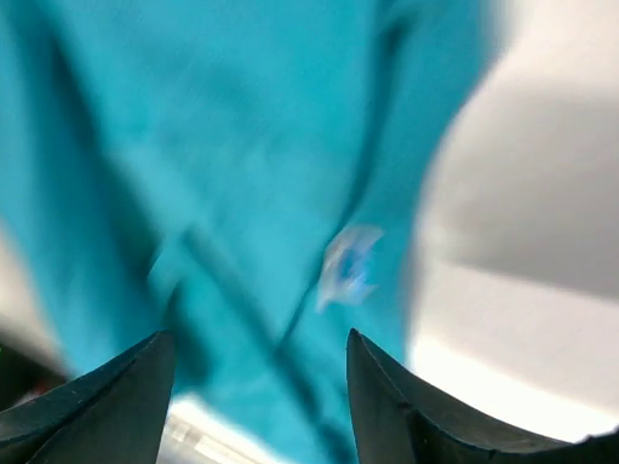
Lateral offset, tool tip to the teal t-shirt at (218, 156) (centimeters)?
left by 1.6 centimeters
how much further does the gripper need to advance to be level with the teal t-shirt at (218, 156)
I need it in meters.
0.067 meters
